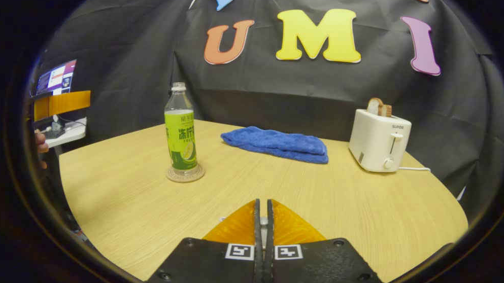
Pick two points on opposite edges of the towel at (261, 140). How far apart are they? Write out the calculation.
Actual span: about 35.0 cm
Edge pixels: (220, 134), (327, 151)
Span in the image = sqrt((327 - 220)^2 + (151 - 134)^2) = 108 px
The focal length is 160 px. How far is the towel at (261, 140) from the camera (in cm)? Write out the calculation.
Distance = focal length * actual span / span in the image = 160 * 35.0 / 108 = 51.9 cm
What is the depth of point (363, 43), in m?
0.446
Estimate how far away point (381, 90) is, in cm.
46.6
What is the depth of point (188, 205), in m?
0.222
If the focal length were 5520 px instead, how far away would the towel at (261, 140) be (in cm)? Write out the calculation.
Distance = focal length * actual span / span in the image = 5520 * 35.0 / 108 = 1788.9 cm
